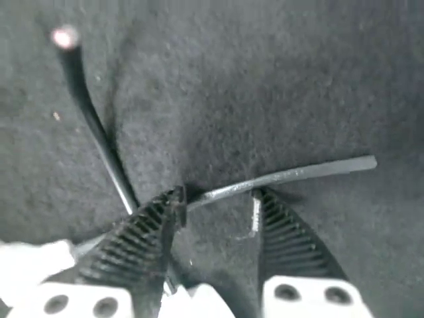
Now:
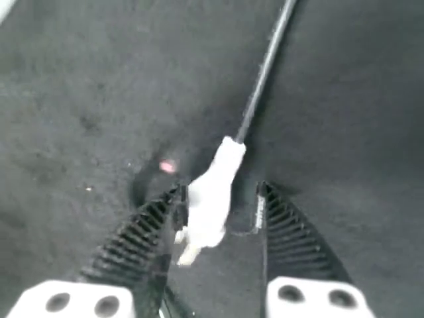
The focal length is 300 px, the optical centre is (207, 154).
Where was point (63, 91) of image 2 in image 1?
out of view
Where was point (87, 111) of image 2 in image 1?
[42, 12]
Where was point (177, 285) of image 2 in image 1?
hidden
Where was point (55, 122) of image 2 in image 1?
[8, 32]
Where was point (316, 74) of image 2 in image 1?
out of view
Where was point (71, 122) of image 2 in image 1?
[25, 30]
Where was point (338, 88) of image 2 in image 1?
out of view
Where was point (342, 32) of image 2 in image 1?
out of view
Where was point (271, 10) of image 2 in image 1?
out of view
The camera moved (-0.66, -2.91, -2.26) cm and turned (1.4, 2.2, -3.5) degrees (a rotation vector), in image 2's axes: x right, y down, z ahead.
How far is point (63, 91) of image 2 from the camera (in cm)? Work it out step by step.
Same point in image 1: out of view, so can't triangulate
Estimated depth ~ 11.4 cm
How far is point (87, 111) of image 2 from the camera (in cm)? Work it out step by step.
Same point in image 1: (42, 12)
Lens distortion: small
Corrected for the turn = (42, 12) rotated by (-1.4, -2.2, 3.5) degrees = (38, 8)
Disparity in y = 8 - 111 = -103 px
Pixels from centre = 8 - 154 = -146 px
Depth = (focal length * move down - pixels from centre * move ahead) / disparity = (300 * (-2.91) - (-146) * (-2.26)) / (-103) = (-873 - 329.96) / (-103) = -1202.96 / (-103) = 11.7 cm
